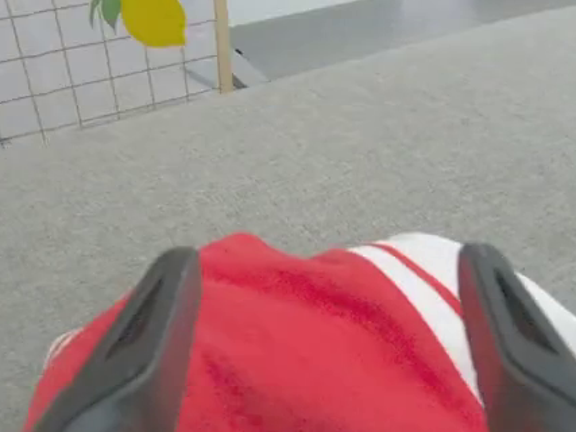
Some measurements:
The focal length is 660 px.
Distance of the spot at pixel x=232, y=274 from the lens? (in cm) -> Around 18.5 cm.
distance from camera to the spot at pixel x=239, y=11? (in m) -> 1.103 m, roughly.
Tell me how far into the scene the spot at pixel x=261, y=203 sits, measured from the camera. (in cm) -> Looks like 29.0 cm.
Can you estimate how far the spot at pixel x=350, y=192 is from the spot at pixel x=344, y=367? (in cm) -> That's roughly 15.4 cm.
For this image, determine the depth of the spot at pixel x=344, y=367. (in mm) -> Around 151 mm.
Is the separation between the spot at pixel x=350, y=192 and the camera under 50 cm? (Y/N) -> Y
